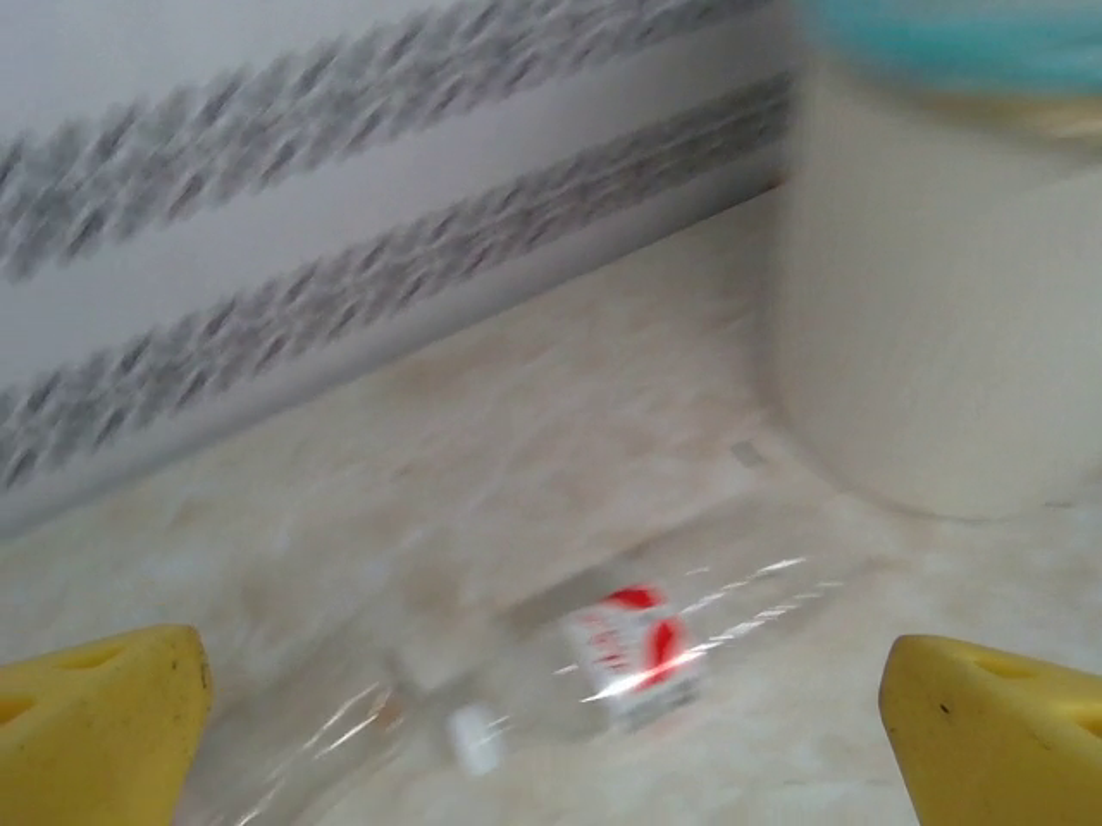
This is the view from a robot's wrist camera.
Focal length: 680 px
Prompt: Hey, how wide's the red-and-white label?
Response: 5.1 centimetres

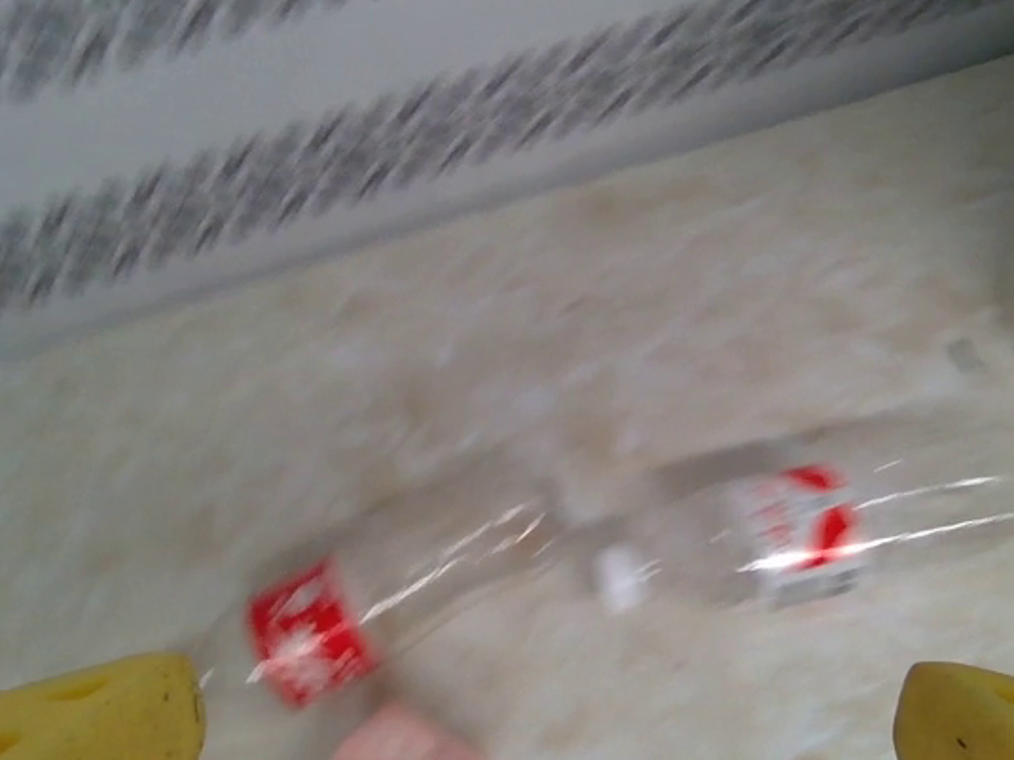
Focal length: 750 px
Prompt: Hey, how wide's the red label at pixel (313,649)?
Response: 4.5 centimetres

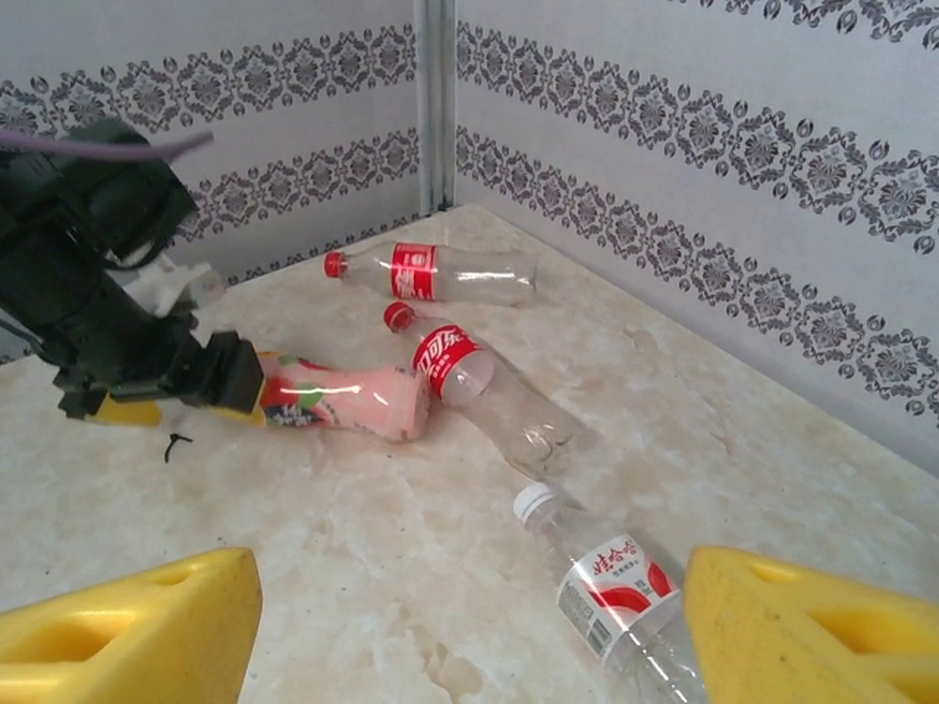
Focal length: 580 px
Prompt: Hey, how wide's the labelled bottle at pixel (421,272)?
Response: 6.2 centimetres

